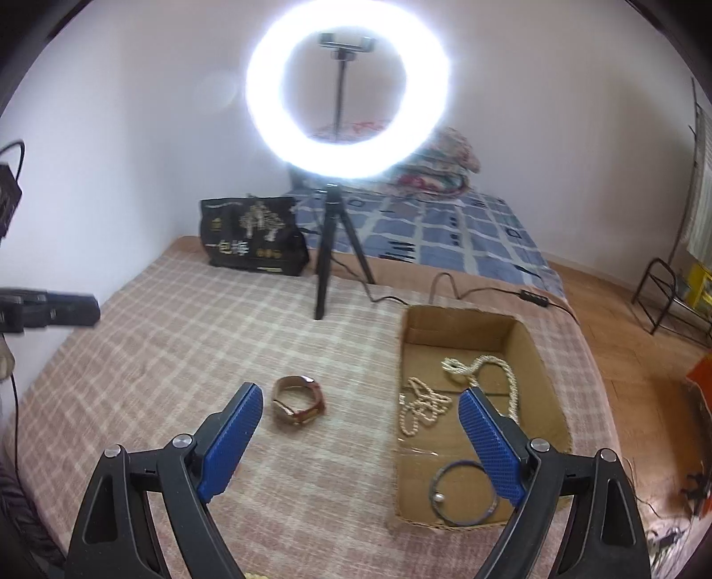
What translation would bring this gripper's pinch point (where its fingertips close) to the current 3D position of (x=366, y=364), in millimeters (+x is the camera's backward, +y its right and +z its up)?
(-220, 9, -34)

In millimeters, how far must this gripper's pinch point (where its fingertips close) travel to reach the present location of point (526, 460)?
84

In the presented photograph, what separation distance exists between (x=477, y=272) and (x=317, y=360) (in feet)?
1.414

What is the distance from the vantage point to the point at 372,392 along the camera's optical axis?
31.5 centimetres

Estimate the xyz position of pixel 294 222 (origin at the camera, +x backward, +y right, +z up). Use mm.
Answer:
(-463, -113, 157)

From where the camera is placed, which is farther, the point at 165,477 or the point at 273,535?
the point at 273,535

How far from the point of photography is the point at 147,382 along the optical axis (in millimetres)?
294

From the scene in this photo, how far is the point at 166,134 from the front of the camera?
1.493 feet

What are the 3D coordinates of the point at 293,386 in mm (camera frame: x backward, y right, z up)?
(-316, -77, -93)

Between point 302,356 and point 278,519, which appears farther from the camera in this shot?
point 302,356

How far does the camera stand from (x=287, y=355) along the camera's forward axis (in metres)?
0.356

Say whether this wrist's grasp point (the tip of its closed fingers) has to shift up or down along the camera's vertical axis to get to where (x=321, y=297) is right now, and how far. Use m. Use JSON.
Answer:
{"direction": "up", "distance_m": 0.056}

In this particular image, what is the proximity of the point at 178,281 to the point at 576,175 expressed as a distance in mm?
1888

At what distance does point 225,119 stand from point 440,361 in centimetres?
88.6

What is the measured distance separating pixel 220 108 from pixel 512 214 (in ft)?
4.035

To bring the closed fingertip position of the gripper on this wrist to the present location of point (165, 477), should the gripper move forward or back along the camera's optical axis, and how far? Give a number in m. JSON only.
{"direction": "back", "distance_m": 0.079}

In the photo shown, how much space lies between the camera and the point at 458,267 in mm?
600

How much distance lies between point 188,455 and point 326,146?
37.2cm

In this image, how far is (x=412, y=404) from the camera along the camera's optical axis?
0.960 ft

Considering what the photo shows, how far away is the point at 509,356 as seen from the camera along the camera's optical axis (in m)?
0.339

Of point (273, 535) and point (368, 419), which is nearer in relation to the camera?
point (273, 535)

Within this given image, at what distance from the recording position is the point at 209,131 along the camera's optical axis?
0.591m

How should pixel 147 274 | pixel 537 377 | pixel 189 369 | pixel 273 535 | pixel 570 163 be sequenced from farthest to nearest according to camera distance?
1. pixel 570 163
2. pixel 147 274
3. pixel 189 369
4. pixel 537 377
5. pixel 273 535

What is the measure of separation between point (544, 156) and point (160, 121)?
1.720 m

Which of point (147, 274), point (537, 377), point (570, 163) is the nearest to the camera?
point (537, 377)

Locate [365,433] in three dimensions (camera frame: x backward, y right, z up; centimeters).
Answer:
(-27.1, 0.8, -13.1)

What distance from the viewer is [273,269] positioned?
1.673ft
